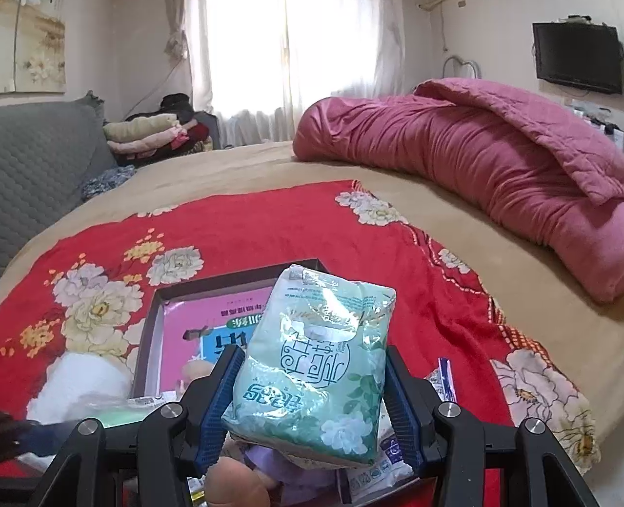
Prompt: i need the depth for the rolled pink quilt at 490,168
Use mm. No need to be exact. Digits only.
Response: 534

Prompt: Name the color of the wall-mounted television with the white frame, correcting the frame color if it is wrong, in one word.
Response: Black

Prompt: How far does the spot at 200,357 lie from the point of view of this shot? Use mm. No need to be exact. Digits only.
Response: 284

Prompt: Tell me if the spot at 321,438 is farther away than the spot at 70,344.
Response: No.

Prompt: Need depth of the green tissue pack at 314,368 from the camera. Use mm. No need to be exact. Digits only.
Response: 93

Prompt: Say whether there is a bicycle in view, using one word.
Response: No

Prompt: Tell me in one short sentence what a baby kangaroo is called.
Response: A baby kangaroo is called a joey.

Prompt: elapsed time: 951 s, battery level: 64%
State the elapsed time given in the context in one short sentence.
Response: The elapsed time is 951 s.

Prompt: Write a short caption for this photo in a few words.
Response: Gripper holding a package above a bed

